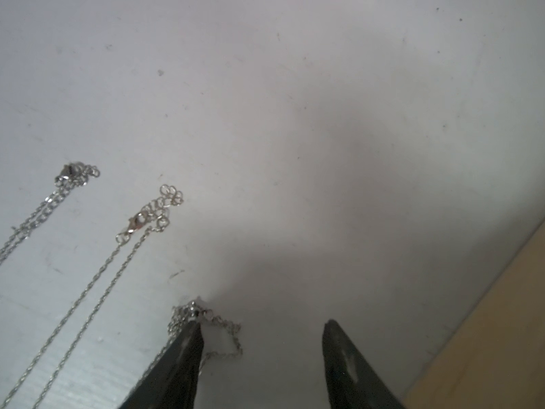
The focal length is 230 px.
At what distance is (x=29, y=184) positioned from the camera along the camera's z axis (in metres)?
0.091

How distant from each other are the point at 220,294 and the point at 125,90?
99 millimetres

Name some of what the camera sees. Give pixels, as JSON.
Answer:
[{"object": "necklace", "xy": [185, 312]}]

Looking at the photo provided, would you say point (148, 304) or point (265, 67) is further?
point (265, 67)

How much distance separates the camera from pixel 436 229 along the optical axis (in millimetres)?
132

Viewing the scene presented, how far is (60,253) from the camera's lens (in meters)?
0.091

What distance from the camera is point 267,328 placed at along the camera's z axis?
4.13 inches

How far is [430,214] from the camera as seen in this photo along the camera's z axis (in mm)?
133

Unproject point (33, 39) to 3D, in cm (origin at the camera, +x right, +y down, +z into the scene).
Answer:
(-10.8, -7.0, 9.9)

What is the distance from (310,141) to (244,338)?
0.312 feet

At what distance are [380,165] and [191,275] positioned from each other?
0.367 ft

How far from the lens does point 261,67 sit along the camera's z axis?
122mm

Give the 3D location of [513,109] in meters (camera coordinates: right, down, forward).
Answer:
(0.161, -0.059, 0.159)

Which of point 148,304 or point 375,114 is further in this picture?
point 375,114

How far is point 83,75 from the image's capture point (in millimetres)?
101

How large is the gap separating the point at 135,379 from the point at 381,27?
0.215m

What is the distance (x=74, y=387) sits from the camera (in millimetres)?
86
